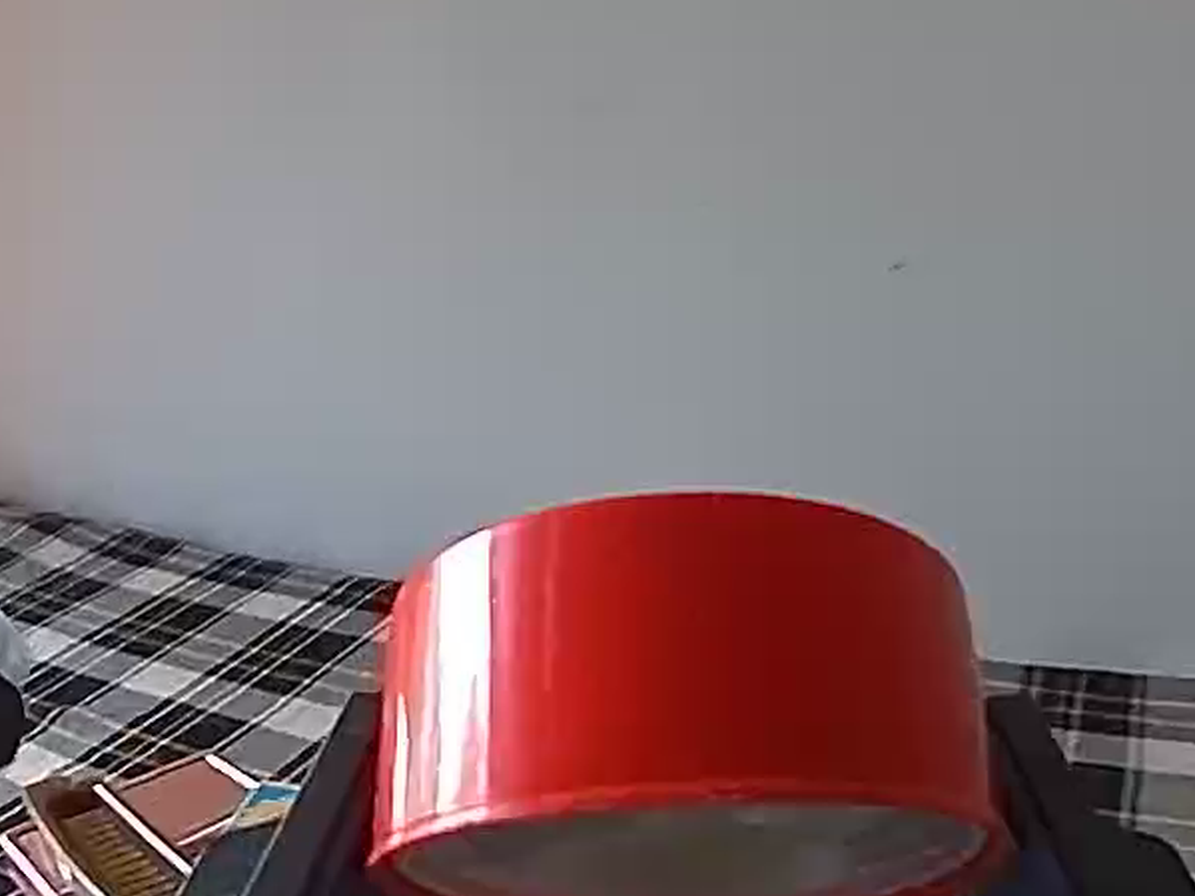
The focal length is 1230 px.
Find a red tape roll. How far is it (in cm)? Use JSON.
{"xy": [681, 729], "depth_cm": 8.2}
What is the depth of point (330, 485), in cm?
49.2
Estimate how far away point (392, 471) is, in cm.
47.8
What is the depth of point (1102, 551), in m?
0.379
